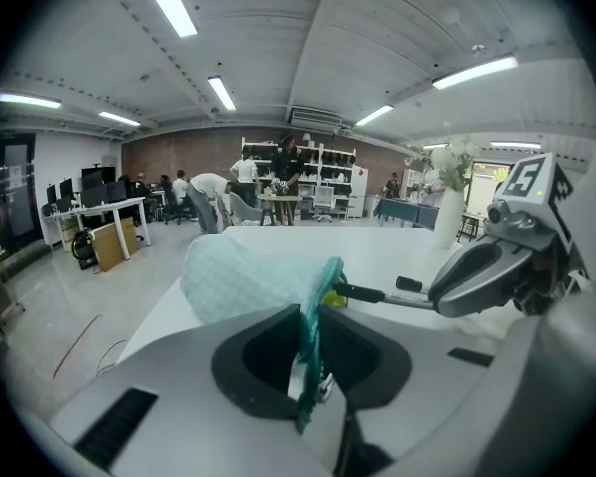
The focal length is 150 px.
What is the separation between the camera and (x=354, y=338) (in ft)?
0.242

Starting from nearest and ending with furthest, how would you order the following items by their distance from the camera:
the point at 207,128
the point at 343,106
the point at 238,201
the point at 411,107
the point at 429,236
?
the point at 429,236
the point at 238,201
the point at 411,107
the point at 343,106
the point at 207,128

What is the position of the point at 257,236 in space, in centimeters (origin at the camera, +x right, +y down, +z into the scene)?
(-10.6, -0.5, 38.7)

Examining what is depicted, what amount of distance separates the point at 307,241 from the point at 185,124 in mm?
5261

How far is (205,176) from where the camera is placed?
1.983 meters

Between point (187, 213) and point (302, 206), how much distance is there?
9.808 feet

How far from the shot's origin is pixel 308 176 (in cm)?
379.6

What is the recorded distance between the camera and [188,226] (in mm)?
2818

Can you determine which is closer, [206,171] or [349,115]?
[349,115]

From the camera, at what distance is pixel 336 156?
12.102 feet

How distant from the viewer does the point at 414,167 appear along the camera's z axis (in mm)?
4064

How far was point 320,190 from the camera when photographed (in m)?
3.481

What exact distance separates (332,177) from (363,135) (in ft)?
5.933

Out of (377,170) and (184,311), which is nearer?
(184,311)

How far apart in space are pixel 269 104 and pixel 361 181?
3.244 m

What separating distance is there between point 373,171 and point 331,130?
1.841 metres

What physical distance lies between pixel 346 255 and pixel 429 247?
0.940 feet

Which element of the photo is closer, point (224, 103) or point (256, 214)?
point (256, 214)

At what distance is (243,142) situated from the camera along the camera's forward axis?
3189 millimetres

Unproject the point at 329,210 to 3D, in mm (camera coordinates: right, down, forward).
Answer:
(881, -787, 4117)

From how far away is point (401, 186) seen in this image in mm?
4465

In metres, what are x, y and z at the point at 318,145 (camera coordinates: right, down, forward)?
(0.560, -2.639, 3.818)

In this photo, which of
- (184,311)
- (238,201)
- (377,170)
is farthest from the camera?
(377,170)
